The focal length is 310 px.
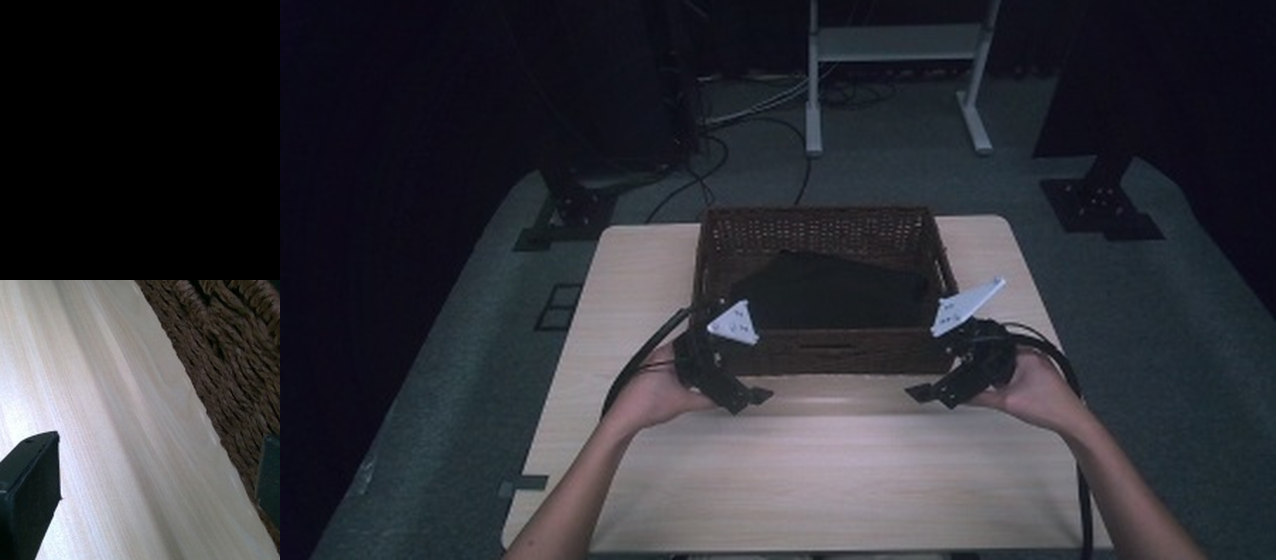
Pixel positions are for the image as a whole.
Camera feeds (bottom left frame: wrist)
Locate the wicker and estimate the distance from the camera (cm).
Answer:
[253,358], 13.9 cm

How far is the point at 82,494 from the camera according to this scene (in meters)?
0.206

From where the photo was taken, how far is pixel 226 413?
0.629 ft

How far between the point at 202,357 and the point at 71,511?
133mm

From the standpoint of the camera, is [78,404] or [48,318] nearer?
[78,404]

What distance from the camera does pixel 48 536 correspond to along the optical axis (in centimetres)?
19.6

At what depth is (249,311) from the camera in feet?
0.423

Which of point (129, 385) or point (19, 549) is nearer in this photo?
point (19, 549)

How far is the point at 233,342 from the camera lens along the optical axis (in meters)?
0.154

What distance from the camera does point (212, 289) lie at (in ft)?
0.483

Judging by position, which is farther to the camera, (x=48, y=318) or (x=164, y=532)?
(x=48, y=318)

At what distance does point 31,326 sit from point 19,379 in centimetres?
5.2

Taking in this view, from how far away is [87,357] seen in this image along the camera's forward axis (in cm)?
24.7

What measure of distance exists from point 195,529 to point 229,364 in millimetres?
107

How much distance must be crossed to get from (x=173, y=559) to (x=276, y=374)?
12.9 cm

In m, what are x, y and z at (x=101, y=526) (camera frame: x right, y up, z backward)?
(-0.026, -0.070, -0.198)

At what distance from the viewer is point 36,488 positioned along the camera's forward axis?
3.12 inches

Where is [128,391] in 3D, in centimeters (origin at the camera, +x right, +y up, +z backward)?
(-0.9, 2.2, -23.5)
